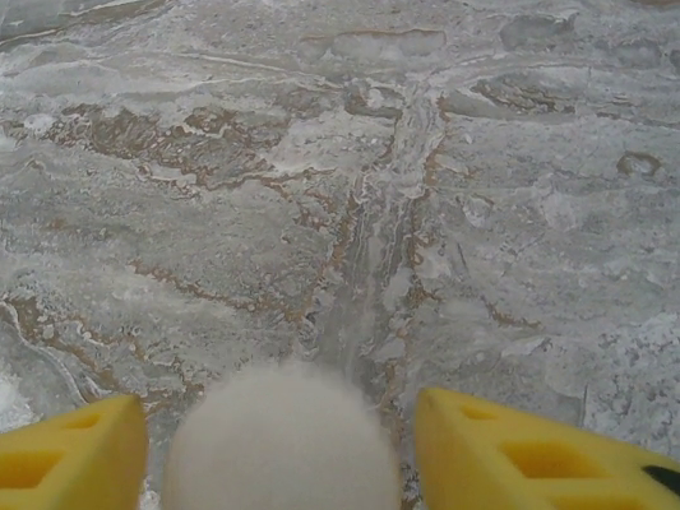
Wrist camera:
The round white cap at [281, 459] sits 0.9 cm from the gripper's fingertips.
